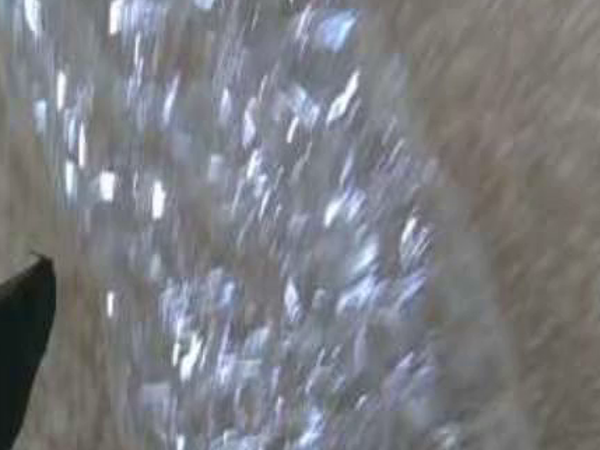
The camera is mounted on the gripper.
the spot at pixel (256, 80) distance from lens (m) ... 0.180
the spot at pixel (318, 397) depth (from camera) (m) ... 0.172
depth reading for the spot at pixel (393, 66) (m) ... 0.183
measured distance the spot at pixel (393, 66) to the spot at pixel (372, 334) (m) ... 0.054
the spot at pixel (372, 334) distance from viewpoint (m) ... 0.175
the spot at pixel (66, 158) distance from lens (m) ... 0.173
